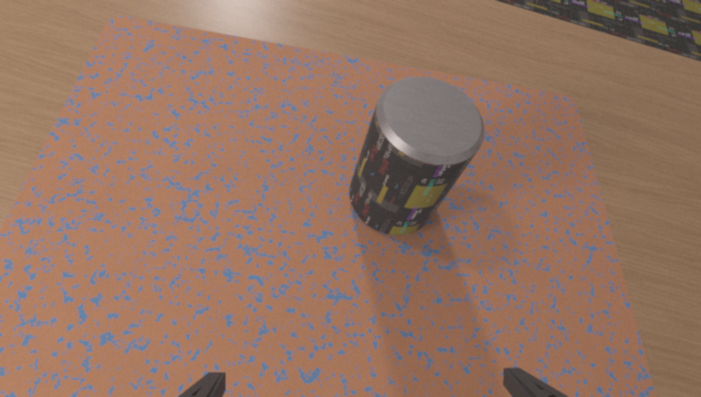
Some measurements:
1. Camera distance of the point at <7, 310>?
11.4 inches
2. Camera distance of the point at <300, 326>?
12.5 inches
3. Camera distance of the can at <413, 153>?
10.8 inches
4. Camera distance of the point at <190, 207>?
13.7 inches
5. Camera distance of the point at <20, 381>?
10.7 inches
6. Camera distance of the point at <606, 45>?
21.8 inches
